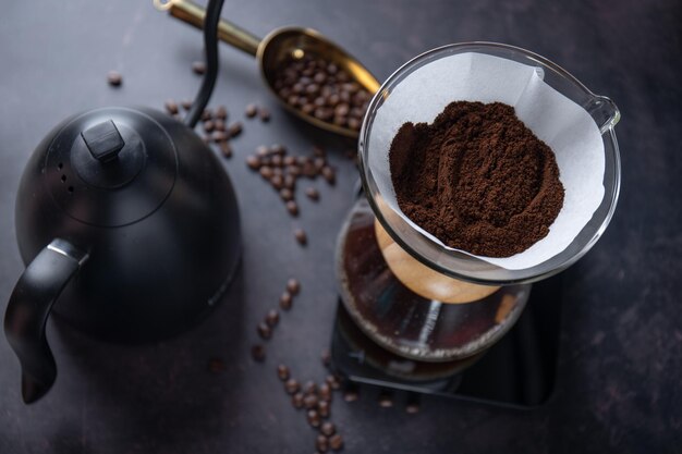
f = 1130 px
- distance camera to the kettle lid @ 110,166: 61 cm
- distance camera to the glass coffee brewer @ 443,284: 63 cm
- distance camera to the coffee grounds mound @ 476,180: 57 cm
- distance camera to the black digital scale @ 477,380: 76 cm
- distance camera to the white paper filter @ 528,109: 60 cm
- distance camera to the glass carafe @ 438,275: 62 cm
